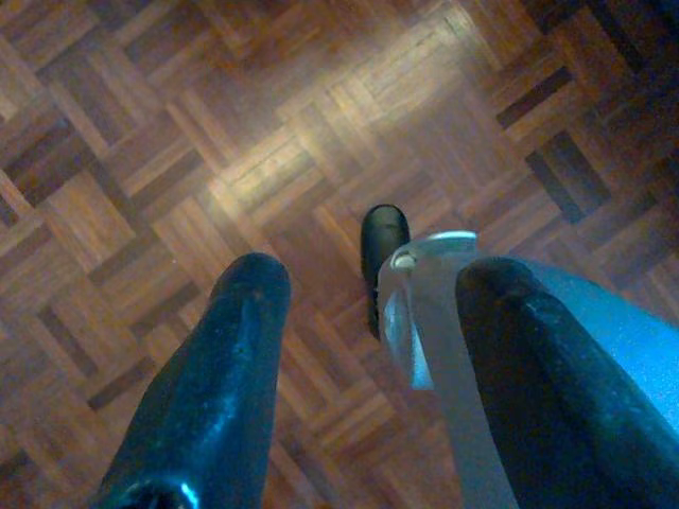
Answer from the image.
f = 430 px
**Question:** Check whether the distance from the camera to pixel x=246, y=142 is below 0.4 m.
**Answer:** no

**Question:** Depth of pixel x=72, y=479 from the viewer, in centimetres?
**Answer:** Close to 66.5 cm.

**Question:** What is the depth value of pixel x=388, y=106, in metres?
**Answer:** 0.616 m, roughly.

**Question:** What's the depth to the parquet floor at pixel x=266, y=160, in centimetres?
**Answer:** 62.4 cm, roughly.

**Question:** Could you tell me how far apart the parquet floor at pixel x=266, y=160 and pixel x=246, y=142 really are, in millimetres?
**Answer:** Best guess: 40 mm.

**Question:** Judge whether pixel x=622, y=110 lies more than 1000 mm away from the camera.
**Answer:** no

